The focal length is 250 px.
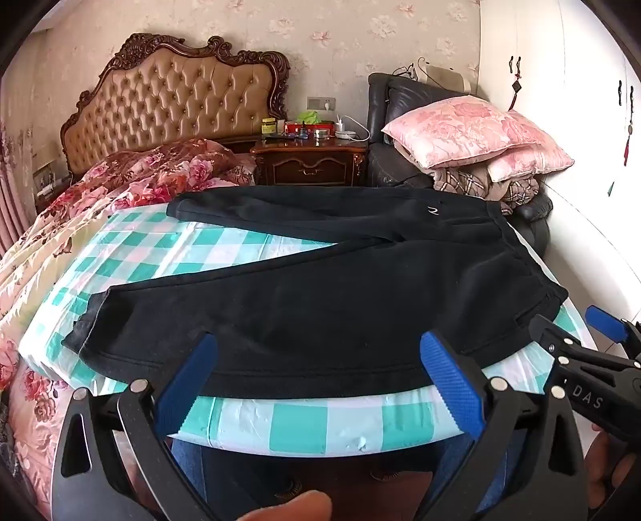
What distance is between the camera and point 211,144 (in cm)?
117.1

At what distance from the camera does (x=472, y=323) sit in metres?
0.276

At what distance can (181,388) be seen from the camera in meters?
0.072

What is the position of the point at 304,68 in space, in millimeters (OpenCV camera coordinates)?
(-94, -1175, 1149)

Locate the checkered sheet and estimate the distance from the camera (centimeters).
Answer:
(224, 257), 41.7 centimeters

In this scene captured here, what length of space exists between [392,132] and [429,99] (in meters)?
0.302

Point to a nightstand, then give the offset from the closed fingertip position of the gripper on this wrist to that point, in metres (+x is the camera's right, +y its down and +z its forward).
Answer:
(311, 160), offset (-0.044, -0.532, 0.998)

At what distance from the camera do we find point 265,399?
0.228m

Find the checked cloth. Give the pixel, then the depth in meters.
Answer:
(281,421), 0.211 meters

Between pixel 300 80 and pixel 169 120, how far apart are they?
89.0 centimetres

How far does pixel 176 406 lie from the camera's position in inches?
2.61

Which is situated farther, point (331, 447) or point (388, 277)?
point (388, 277)

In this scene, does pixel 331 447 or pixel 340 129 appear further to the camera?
pixel 340 129

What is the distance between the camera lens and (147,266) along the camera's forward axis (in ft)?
1.328

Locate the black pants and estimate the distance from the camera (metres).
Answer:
[321, 305], 0.320 metres

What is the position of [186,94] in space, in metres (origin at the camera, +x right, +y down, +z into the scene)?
(-0.840, -1.065, 1.115)

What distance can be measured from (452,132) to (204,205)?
836 millimetres

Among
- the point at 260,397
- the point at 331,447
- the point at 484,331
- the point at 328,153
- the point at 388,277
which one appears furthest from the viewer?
the point at 328,153

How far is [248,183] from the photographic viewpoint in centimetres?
109.2

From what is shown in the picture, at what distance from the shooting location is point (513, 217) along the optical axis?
0.823 m

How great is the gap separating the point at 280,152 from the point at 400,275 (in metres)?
0.971
